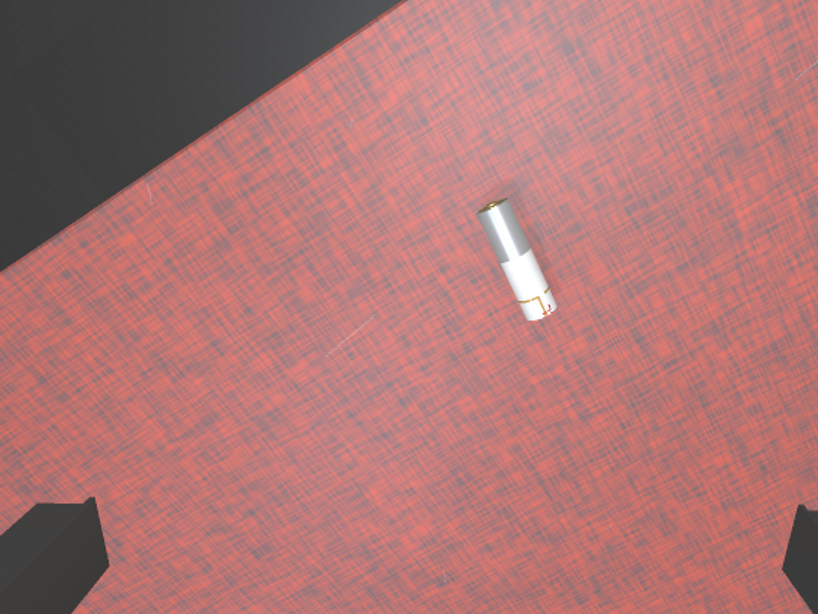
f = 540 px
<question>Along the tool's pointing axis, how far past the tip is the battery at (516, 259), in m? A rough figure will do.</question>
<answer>0.21 m.</answer>
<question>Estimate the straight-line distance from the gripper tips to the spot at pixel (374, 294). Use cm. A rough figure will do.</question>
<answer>24 cm.</answer>
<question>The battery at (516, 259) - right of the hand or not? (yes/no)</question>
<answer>Yes.</answer>
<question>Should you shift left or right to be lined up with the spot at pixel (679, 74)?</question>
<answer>Right.</answer>
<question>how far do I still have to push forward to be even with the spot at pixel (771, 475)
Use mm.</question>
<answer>224 mm.</answer>
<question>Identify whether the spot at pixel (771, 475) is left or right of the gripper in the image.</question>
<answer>Right.</answer>
